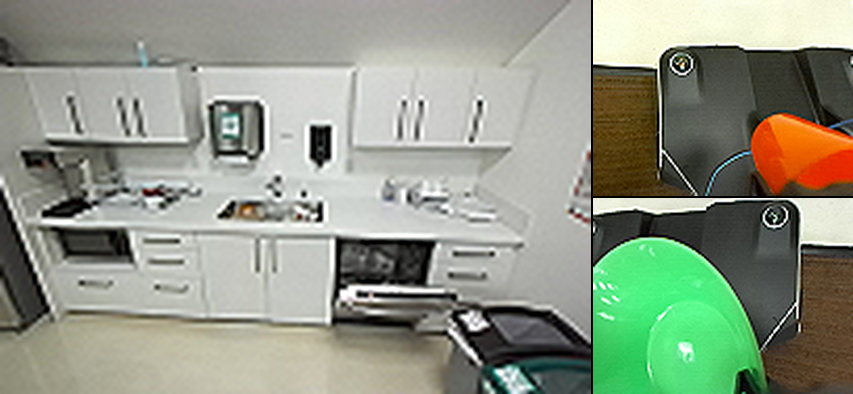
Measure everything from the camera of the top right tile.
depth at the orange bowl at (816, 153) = 11.0 cm
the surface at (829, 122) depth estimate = 49.8 cm
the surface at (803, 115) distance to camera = 51.2 cm
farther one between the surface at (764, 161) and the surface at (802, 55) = the surface at (802, 55)
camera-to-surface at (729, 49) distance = 49.8 cm
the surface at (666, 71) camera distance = 45.0 cm
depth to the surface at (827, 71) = 55.0 cm
